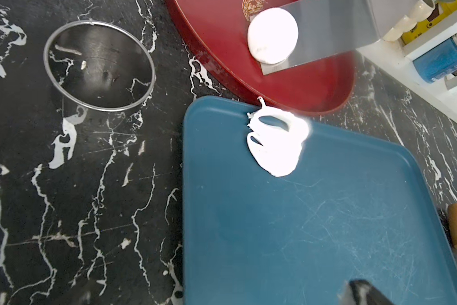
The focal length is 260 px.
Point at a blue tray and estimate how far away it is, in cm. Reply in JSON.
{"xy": [280, 238], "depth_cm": 24.0}
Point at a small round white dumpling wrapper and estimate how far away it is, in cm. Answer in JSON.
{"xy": [272, 29], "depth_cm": 31.4}
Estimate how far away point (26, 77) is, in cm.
18.9
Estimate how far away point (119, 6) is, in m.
0.25
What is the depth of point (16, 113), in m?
0.18
